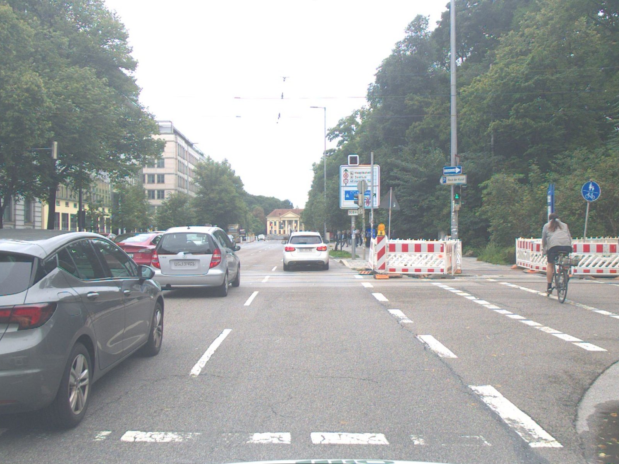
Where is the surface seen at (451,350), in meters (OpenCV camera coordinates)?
(1.83, 1.44, 8.01)

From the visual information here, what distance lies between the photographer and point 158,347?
744 centimetres

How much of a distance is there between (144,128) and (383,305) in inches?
1293

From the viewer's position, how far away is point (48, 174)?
1476 inches

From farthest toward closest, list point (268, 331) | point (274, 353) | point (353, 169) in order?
point (353, 169) > point (268, 331) > point (274, 353)

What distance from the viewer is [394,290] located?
51.8 ft

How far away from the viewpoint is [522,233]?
2792 centimetres

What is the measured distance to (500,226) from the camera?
92.7 ft

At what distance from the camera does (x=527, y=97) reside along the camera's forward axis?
34.2 metres

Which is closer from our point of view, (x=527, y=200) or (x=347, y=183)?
(x=527, y=200)

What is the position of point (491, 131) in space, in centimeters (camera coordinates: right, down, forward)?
(1011, -534, 3467)

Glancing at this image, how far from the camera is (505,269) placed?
23265 millimetres

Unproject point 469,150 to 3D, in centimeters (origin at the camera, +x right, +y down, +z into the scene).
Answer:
(1085, -529, 4233)

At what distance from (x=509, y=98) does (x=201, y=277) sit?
26.5m

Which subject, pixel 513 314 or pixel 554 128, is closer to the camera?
pixel 513 314

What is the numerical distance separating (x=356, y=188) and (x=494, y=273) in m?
16.5

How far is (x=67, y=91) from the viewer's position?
111 feet

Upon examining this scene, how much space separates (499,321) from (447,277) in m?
8.65

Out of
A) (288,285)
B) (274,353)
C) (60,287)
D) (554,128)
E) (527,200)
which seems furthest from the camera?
(554,128)

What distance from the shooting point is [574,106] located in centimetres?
3640

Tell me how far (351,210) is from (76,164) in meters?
16.4

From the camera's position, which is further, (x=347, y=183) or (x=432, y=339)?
(x=347, y=183)

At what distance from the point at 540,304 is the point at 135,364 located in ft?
29.8
